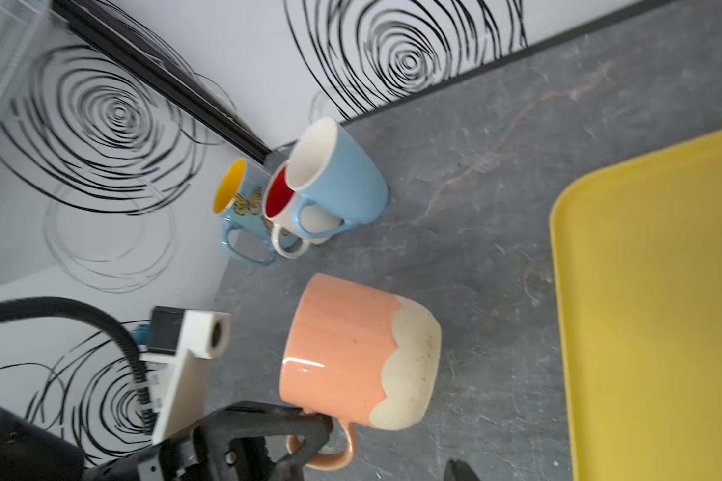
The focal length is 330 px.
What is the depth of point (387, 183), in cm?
42.1
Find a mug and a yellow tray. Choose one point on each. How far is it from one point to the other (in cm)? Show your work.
Mug: at (365, 339), depth ≈ 19.4 cm
Yellow tray: at (705, 237), depth ≈ 20.1 cm
Gap across the image ≈ 21.6 cm
Depth gap = 20.1 − 19.4 = 0.7 cm
Straight-line distance = √(gap across the image² + depth gap²) = √(21.6² + 0.7²) = 21.6 cm
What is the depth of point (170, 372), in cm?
22.6
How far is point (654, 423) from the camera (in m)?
0.19
